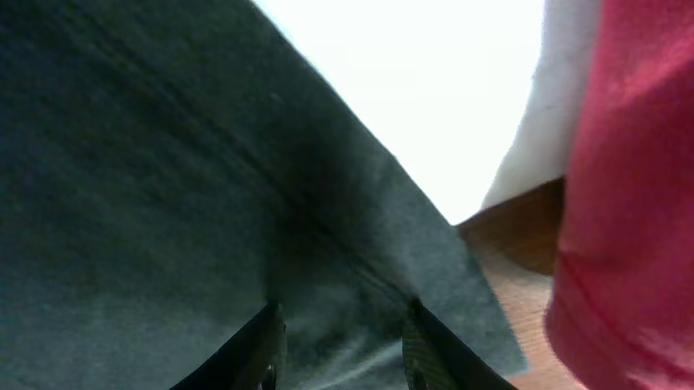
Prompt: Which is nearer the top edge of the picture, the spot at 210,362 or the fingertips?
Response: the fingertips

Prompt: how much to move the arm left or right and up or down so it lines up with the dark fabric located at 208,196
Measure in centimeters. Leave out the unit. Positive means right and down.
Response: (-3.0, -3.8)

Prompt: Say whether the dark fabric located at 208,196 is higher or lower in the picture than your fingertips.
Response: higher

